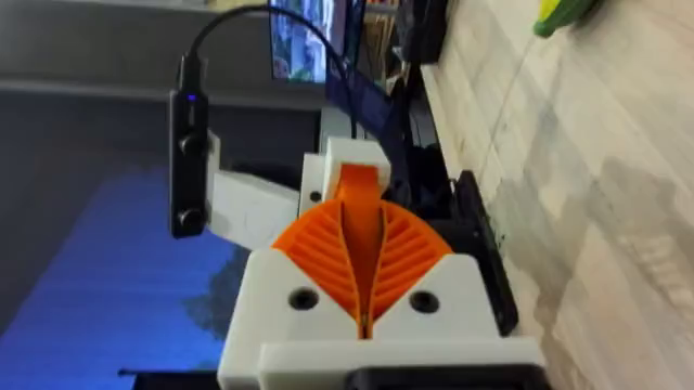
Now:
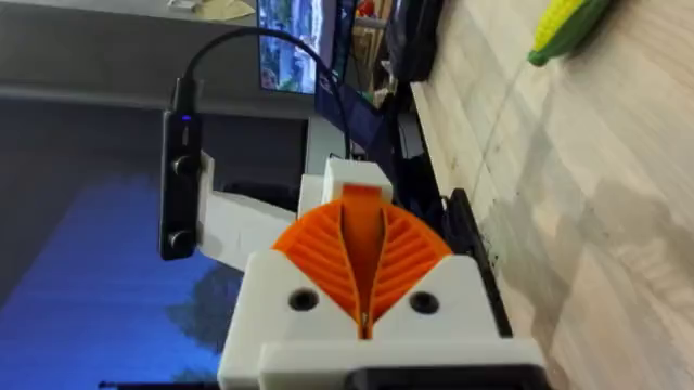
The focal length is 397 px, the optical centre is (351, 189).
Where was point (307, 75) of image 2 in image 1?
[318, 63]
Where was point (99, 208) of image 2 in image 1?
[117, 199]
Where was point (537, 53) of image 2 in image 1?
[542, 24]
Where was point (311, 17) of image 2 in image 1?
[322, 4]
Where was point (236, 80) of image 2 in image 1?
[250, 72]
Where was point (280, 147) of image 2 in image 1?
[293, 138]
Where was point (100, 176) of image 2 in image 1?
[118, 167]
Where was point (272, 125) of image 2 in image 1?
[286, 116]
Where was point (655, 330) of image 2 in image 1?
[660, 305]
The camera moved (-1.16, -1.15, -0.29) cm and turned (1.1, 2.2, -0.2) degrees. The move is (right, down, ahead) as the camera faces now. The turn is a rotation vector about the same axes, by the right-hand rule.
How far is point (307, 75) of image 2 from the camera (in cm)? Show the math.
In image 1: (318, 63)
Lens distortion: small
Corrected for the turn = (318, 63) rotated by (-1.1, -2.2, 0.2) degrees = (303, 71)
Shift in x = 303 - 307 = -4 px, too small to triangulate
Depth ≈ 141.3 cm
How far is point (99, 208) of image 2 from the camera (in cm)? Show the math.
In image 1: (117, 199)
Lens distortion: small
Corrected for the turn = (117, 199) rotated by (-1.1, -2.2, 0.2) degrees = (96, 206)
Shift in x = 96 - 99 = -3 px, too small to triangulate
Depth ≈ 202.7 cm
